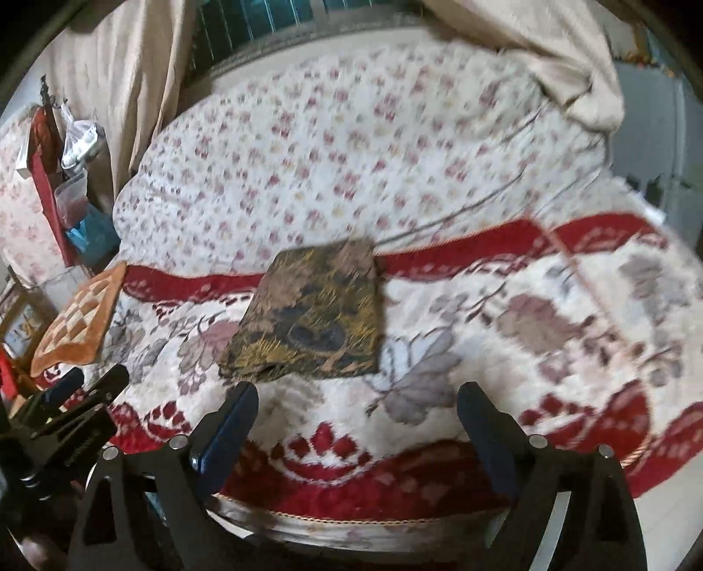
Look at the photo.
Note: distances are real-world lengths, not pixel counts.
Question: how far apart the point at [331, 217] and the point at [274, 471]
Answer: approximately 0.510 metres

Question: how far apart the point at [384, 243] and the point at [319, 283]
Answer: approximately 0.220 metres

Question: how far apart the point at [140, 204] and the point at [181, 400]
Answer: approximately 0.759 metres

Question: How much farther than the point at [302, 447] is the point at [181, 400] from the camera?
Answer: approximately 0.070 metres

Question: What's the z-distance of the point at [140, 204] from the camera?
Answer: approximately 0.665 metres

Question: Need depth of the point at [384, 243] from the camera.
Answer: approximately 0.579 metres

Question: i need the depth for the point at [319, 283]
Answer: approximately 0.427 metres

